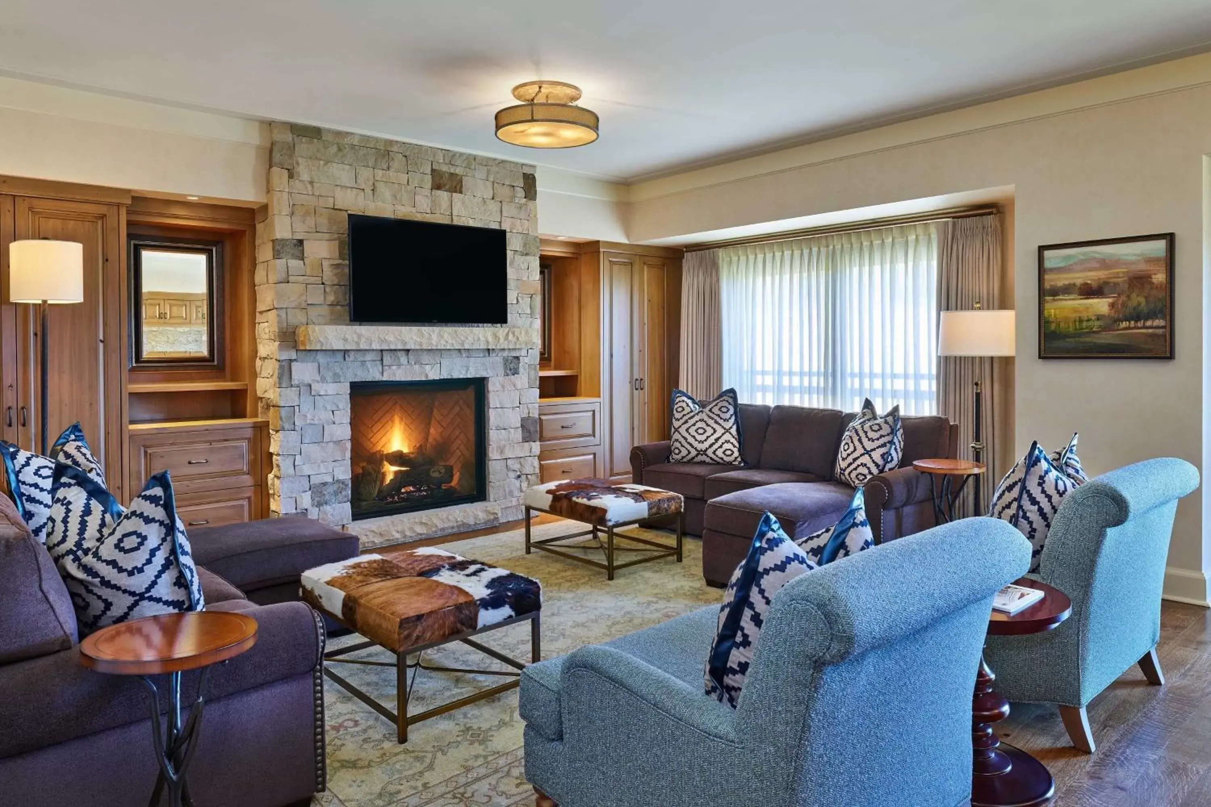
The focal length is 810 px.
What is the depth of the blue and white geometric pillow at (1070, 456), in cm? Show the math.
Edges: (1057, 450), (1086, 481)
Actual size: about 16.3 cm
Apparent size = sqrt((1086 - 1057)^2 + (481 - 450)^2) = 42 px
Depth = focal length * actual size / apparent size = 810 * 16.3 / 42 = 314.4 cm
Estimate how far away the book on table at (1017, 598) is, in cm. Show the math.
Edges: (995, 594), (1035, 603)
Actual size: about 11.9 cm
Apparent size = sqrt((1035 - 995)^2 + (603 - 594)^2) = 41 px
Depth = focal length * actual size / apparent size = 810 * 11.9 / 41 = 235.1 cm
